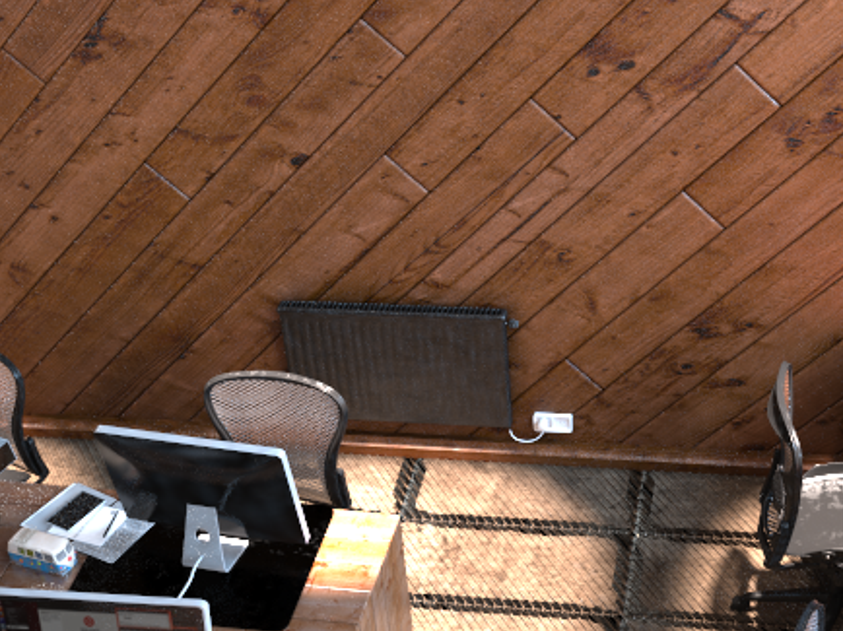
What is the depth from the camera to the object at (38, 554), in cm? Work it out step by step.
Edges: (8, 544), (76, 558)
Real size parallel to the image plane ≈ 25.6 cm
Size in the image = √((76 - 8)² + (558 - 544)²) = 69 px
Focal length ≈ 1720 px
Distance = focal length · real size / size in the image = 1720 · 25.6 / 69 = 638.1 cm
